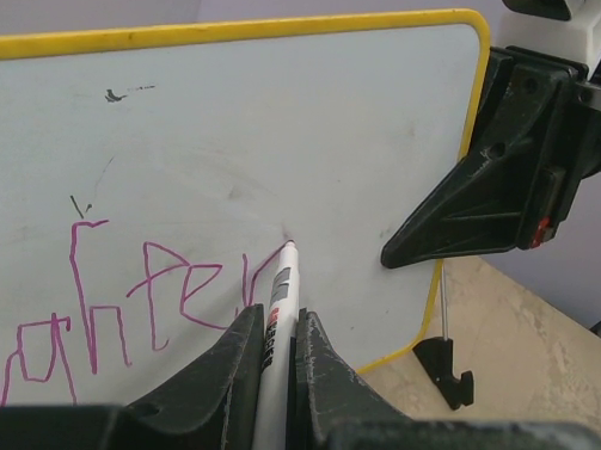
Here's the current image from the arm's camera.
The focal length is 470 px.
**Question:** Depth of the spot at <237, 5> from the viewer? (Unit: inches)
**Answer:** 26.8 in

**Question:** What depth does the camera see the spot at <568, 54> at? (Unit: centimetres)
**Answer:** 23.1 cm

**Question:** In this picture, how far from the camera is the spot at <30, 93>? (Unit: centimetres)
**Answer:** 12.8 cm

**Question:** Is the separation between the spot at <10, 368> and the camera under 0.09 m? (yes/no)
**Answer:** no

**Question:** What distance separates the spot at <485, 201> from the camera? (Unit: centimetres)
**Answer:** 24.8 cm

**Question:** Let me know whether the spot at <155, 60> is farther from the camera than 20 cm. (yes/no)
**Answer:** no

